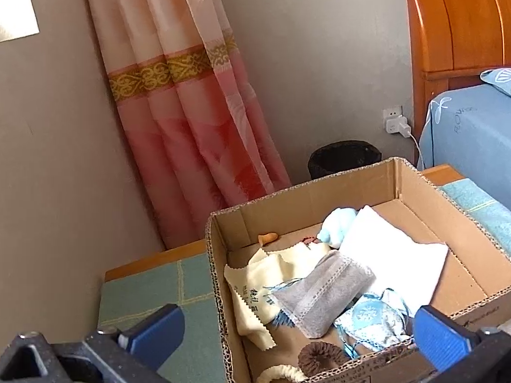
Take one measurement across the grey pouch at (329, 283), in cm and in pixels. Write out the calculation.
Real span ≈ 8.5 cm
Edges: (291, 320), (354, 260)
Span in the image = √((354 - 291)² + (320 - 260)²) = 87 px
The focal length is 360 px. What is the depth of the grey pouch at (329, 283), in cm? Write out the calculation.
Depth = focal length · real span / span in the image = 360 · 8.5 / 87 = 35.2 cm
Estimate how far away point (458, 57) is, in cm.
105.8
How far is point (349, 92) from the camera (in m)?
1.25
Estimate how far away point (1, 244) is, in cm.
25.4
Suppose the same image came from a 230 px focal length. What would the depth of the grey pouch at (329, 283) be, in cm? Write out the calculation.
Depth = focal length · real span / span in the image = 230 · 8.5 / 87 = 22.5 cm
